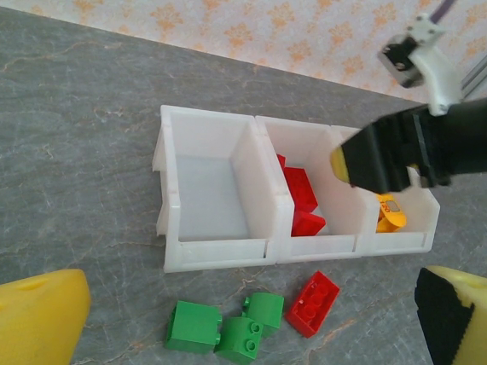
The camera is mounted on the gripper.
Find the true width of the red brick.
~1.4 inches.

What's your best estimate of how long the red brick is?
~2.7 inches.

depth of the red brick
~14.0 inches.

